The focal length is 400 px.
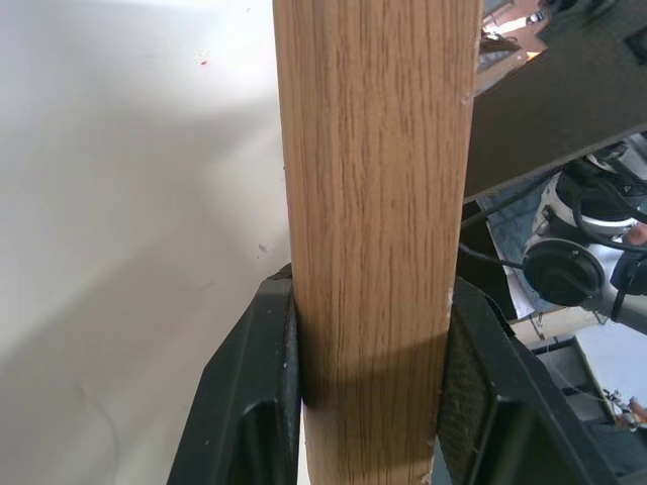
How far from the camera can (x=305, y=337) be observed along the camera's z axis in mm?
73

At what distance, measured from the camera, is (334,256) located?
0.06 meters

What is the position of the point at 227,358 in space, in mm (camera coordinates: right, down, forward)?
(-15, 18, 62)

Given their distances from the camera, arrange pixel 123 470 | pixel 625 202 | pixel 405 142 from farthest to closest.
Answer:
1. pixel 625 202
2. pixel 123 470
3. pixel 405 142

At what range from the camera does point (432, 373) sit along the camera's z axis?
0.236ft

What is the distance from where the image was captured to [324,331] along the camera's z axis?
2.72 inches

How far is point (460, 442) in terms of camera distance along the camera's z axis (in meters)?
0.07

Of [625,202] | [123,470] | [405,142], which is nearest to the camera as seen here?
[405,142]

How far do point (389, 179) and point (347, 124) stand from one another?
11 millimetres

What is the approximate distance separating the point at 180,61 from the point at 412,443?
25.6cm

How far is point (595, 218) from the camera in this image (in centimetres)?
29.7

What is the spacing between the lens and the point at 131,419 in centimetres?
13.5

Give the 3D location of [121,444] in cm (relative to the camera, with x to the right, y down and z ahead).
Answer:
(-6.6, 6.6, 12.9)

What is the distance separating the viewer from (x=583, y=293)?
0.32m

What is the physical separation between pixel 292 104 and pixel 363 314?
36 millimetres

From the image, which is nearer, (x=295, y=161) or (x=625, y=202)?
(x=295, y=161)

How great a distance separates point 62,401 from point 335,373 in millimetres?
99

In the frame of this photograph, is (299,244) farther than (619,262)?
No

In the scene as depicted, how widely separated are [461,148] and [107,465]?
0.14m

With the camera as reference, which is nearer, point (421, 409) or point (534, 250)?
point (421, 409)

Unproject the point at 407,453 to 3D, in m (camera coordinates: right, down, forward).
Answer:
(0.017, 0.042, 0.079)

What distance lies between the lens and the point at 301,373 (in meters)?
0.08
